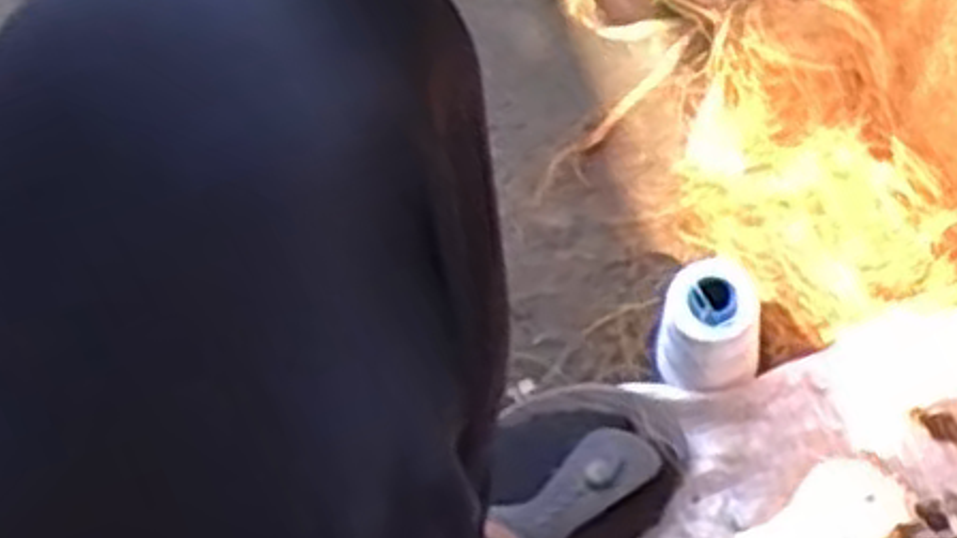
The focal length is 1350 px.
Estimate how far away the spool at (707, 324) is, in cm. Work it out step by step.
Edge pixels: (707, 258), (707, 392)
Real span ≈ 7.5 cm
Span in pixels = 392 − 258 = 134 px
Distance from the camera = focal length × real span / span in pixels = 1350 × 7.5 / 134 = 75.6 cm
